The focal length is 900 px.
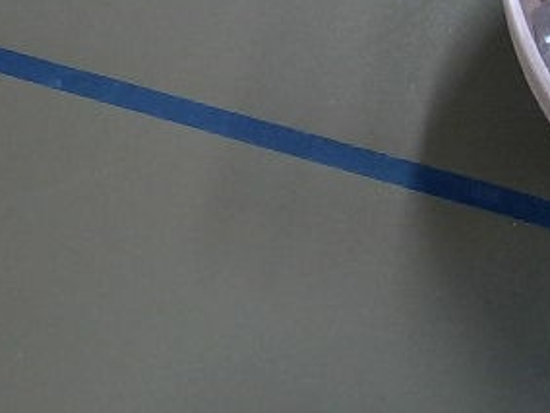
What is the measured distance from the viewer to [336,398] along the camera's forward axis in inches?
12.65

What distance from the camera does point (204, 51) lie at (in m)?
0.35

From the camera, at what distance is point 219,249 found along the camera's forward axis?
33.4 cm

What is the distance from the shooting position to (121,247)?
13.33 inches

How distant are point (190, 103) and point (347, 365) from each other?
0.11 metres

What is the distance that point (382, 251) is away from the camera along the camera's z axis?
32.7 cm

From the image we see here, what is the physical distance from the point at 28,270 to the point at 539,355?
0.19 m

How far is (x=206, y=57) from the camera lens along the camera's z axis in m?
0.35

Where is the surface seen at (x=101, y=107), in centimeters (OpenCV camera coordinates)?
(-6.7, -3.8, 34.8)

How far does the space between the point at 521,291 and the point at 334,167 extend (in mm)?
80

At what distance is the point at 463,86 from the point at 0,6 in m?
0.19

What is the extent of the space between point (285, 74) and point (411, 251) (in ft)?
0.27

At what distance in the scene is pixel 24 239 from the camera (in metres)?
0.34

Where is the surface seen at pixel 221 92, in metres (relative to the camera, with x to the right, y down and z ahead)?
(-0.021, -0.044, 0.343)

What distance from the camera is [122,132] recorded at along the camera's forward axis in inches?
13.60

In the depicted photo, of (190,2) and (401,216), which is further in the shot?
(190,2)

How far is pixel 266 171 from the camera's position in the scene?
0.34 metres

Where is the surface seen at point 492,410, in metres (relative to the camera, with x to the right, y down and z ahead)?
(0.074, 0.069, 0.314)

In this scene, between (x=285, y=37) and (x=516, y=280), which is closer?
(x=516, y=280)

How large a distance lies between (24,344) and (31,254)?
1.27 inches
